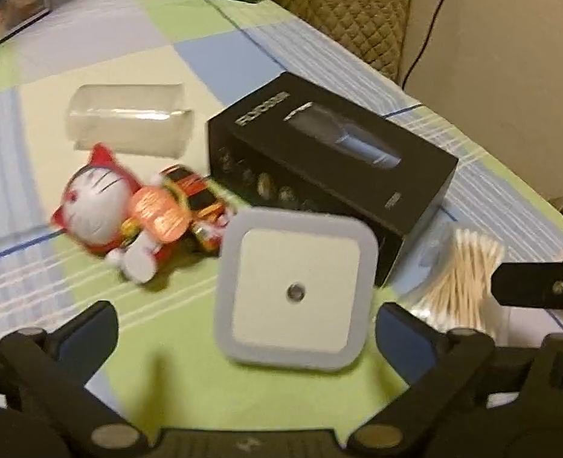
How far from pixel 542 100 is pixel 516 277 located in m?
0.696

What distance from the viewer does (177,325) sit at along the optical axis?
208mm

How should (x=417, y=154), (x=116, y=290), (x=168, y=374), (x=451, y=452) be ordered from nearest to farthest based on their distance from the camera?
(x=451, y=452)
(x=168, y=374)
(x=116, y=290)
(x=417, y=154)

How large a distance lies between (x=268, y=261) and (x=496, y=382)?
0.363 ft

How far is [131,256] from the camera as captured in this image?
0.207 m

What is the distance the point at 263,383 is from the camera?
194mm

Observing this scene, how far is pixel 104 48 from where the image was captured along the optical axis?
1.205ft

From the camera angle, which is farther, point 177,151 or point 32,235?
point 177,151

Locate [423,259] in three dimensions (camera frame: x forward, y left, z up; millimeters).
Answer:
(253, -83, -18)

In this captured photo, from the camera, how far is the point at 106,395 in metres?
0.179

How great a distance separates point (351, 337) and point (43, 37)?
1.311 feet

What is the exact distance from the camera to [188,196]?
0.782ft

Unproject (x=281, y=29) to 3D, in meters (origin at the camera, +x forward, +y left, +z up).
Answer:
(0.426, -0.002, 0.202)

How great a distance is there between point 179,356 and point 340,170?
4.74 inches

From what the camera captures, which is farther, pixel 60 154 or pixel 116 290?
pixel 60 154

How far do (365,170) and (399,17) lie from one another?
29.53 inches

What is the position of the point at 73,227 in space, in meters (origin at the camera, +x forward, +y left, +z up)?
(0.207, 0.103, 0.000)

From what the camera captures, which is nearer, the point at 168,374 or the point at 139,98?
the point at 168,374

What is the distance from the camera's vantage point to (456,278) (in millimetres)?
220

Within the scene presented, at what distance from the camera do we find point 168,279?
0.225 m

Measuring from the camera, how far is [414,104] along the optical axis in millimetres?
370

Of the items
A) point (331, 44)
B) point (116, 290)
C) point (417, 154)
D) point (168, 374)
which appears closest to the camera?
point (168, 374)

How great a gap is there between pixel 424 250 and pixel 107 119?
0.211 metres
